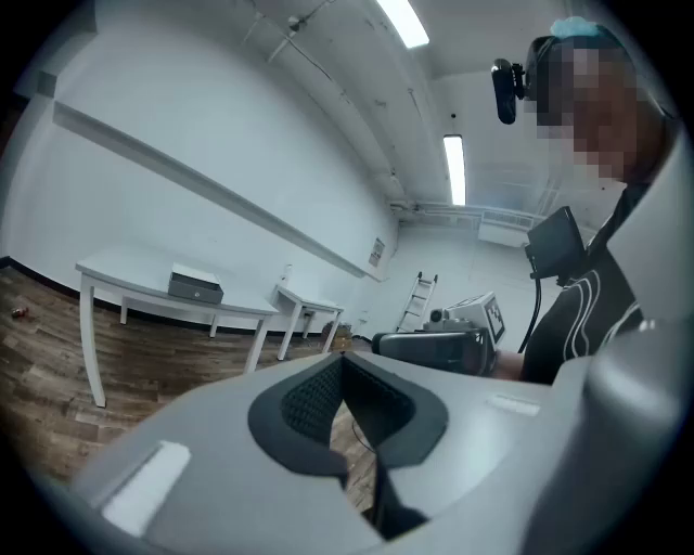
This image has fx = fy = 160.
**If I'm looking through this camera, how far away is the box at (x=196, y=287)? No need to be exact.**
The camera is 0.5 meters from the box at (x=196, y=287).

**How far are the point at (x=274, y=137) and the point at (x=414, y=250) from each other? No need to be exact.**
Straight line: 3.4 meters.

